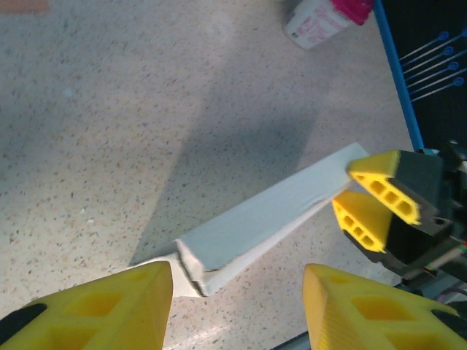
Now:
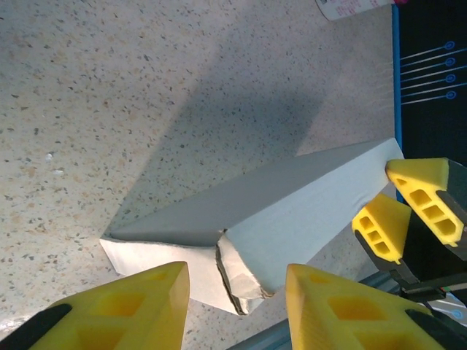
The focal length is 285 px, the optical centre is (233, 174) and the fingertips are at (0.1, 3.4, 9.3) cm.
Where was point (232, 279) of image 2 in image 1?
[191, 269]
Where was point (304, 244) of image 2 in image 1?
[247, 237]
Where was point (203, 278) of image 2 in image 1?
[177, 275]
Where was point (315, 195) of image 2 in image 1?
[260, 203]
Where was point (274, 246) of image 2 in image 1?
[219, 243]
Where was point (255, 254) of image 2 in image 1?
[202, 250]
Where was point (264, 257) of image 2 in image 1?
[209, 251]
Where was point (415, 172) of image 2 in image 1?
[369, 167]
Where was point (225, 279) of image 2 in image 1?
[187, 271]
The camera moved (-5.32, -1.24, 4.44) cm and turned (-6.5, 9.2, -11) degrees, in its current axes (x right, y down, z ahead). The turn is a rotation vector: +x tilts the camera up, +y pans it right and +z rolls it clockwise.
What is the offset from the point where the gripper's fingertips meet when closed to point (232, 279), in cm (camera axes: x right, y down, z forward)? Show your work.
Same point in image 1: (191, 269)
Lens distortion: small
With the camera's turn undone = (191, 269) rotated by (6.5, -9.2, 11) degrees = (130, 223)
Disparity in x = 130 - 232 = -102 px
Pixels from centre = 130 - 233 = -103 px
Depth = (focal length * move right - pixels from centre * move ahead) / disparity = (285 * (-5.32) - (-103) * 4.44) / (-102) = (-1516.2 - (-457.32)) / (-102) = -1058.88 / (-102) = 10.4 cm
Right of the camera = (x - centre x) * depth / focal length = (232 - 233) * 10.4 / 285 = 0.0 cm
Down from the camera = (y - centre y) * depth / focal length = (279 - 174) * 10.4 / 285 = 3.8 cm
From the fingertips = (right, down, depth) - fingertips = (0.0, 3.8, 10.4) - (0.1, 3.4, 9.3) = (-0.1, 0.4, 1.1) cm
Is that point where the fingertips would close? maybe
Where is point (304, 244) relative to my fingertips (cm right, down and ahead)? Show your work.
Same point in image 1: (247, 237)
Lens distortion: small
With the camera's turn undone = (247, 237) rotated by (6.5, -9.2, 11) degrees = (192, 201)
Disparity in x = 192 - 304 = -112 px
Pixels from centre = 192 - 233 = -41 px
Depth = (focal length * move right - pixels from centre * move ahead) / disparity = (285 * (-5.32) - (-41) * 4.44) / (-112) = (-1516.2 - (-182.04)) / (-112) = -1334.16 / (-112) = 11.9 cm
Right of the camera = (x - centre x) * depth / focal length = (304 - 233) * 11.9 / 285 = 3.0 cm
Down from the camera = (y - centre y) * depth / focal length = (244 - 174) * 11.9 / 285 = 2.9 cm
From the fingertips = (right, down, depth) - fingertips = (3.0, 2.9, 11.9) - (0.1, 3.4, 9.3) = (2.9, -0.5, 2.6) cm
Is that point where the fingertips would close? no
